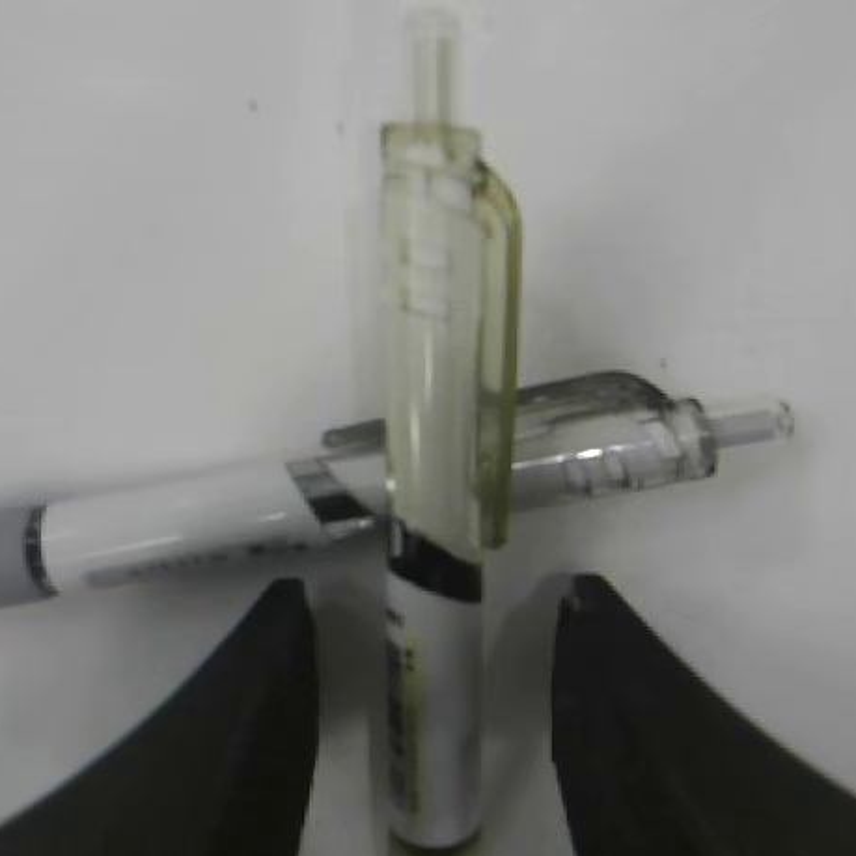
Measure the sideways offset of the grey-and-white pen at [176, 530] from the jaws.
3.1 cm to the left
